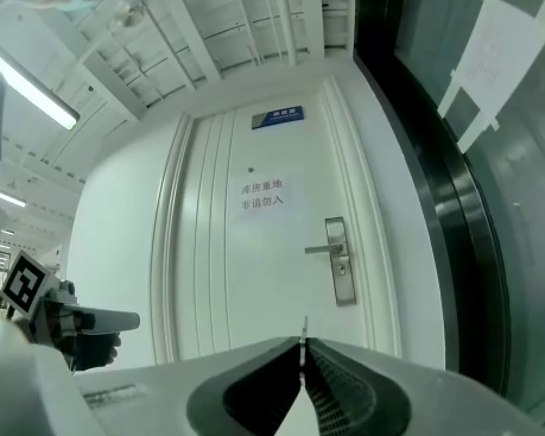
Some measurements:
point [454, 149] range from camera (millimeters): 432
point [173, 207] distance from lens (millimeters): 905
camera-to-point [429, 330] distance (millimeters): 381
